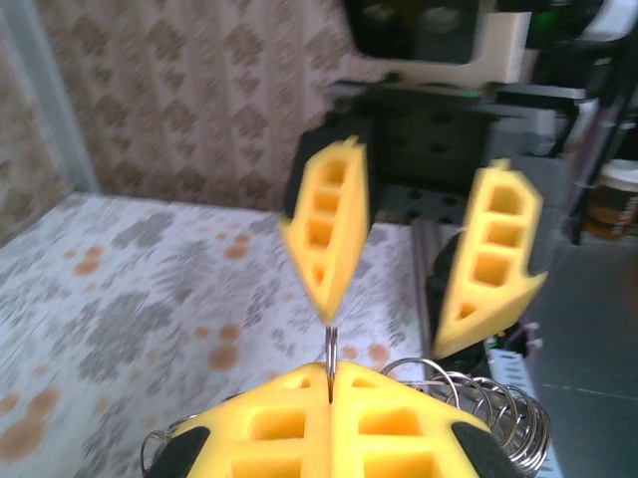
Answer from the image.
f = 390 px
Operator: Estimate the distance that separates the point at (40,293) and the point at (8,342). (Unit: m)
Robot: 0.092 meters.
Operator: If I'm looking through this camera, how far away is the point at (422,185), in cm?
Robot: 17.6 centimeters.
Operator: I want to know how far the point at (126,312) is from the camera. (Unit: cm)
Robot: 55.5 centimeters.
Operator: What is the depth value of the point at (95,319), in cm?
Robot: 54.1 centimeters.
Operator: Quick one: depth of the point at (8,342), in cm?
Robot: 50.5 centimeters.
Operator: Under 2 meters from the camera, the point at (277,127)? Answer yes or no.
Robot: Yes.
